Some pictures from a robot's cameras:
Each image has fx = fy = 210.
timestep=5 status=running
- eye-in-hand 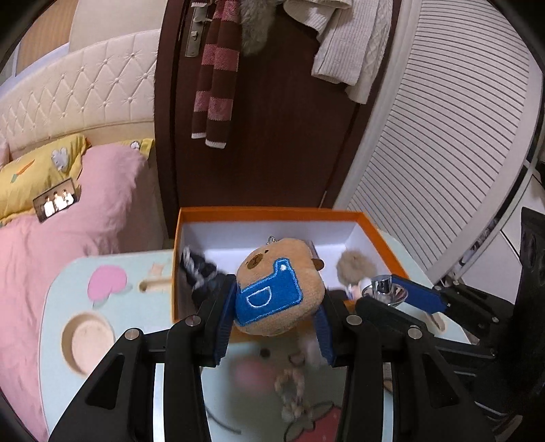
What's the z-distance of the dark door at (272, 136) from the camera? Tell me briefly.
0.720 m or so.
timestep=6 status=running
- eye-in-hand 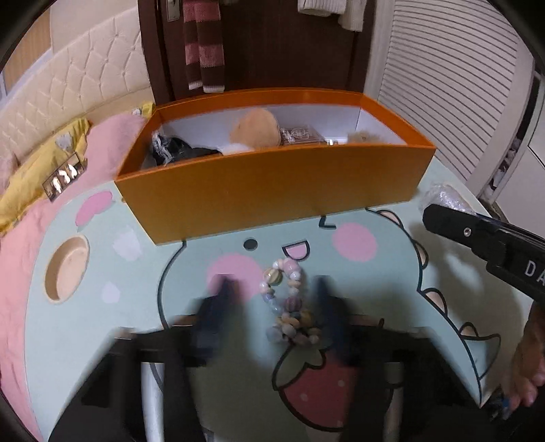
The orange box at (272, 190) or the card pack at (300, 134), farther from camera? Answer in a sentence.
The card pack is further.
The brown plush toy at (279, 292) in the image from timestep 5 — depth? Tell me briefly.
Estimated at 0.089 m.
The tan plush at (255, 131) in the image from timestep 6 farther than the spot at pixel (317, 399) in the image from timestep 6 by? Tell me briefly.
0.097 m behind.
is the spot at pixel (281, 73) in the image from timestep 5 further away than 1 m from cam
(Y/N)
N.
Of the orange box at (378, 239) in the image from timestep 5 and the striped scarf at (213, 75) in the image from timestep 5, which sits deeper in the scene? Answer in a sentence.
That would be the striped scarf.
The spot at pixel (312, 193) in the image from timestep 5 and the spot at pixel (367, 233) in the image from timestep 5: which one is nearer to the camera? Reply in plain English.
The spot at pixel (367, 233) in the image from timestep 5, by the look of it.
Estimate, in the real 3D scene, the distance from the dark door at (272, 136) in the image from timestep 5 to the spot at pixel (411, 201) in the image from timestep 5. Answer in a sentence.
My estimate is 0.547 m.
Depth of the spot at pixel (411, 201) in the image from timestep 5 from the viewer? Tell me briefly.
About 0.583 m.
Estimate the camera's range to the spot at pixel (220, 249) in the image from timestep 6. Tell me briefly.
Around 0.145 m.
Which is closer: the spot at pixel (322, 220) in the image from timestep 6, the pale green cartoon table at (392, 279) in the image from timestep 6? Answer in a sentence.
It's the pale green cartoon table at (392, 279) in the image from timestep 6.
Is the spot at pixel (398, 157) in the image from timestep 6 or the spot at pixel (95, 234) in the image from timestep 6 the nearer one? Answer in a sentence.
It looks like the spot at pixel (398, 157) in the image from timestep 6 is nearer.
